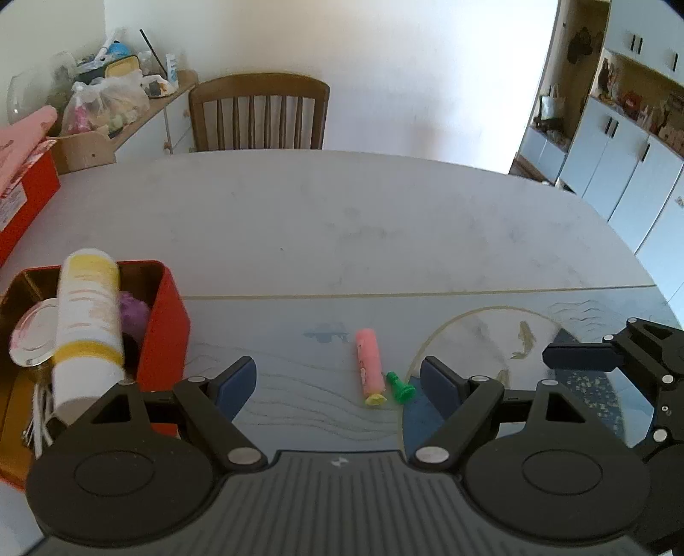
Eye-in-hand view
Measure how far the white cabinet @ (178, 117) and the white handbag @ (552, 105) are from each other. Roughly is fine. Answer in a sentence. I'd say 3020 mm.
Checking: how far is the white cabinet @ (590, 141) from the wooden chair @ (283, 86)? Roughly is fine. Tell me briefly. Just about 2254 mm.
